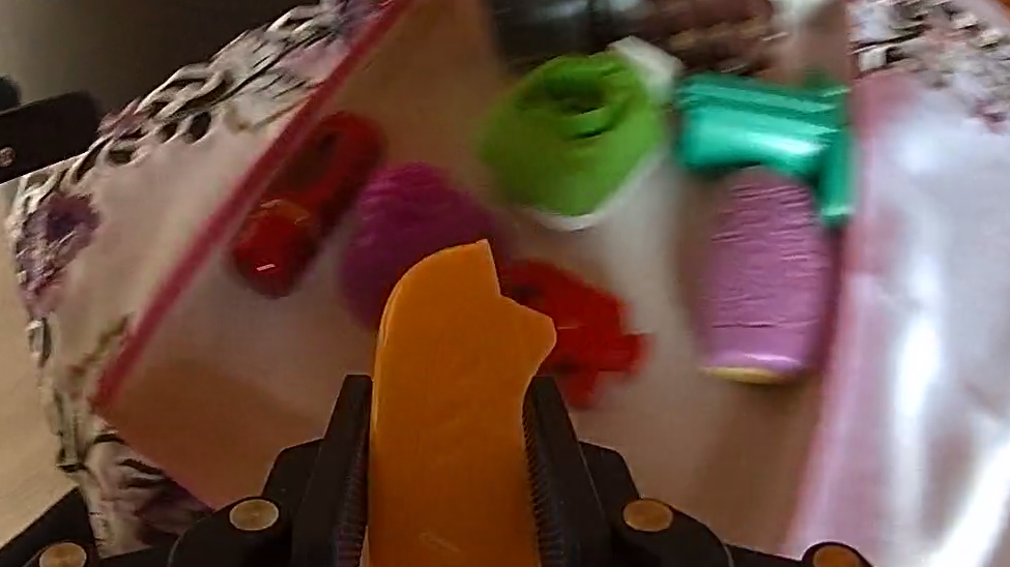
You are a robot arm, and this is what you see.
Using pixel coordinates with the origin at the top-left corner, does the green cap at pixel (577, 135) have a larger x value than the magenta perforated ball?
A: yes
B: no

A

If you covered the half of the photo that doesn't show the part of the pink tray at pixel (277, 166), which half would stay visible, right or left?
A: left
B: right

A

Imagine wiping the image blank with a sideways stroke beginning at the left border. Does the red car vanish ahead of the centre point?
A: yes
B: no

A

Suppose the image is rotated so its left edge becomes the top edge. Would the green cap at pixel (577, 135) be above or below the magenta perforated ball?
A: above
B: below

B

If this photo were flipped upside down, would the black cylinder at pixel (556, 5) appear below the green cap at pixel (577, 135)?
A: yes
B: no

A

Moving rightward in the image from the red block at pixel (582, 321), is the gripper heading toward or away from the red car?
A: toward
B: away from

B

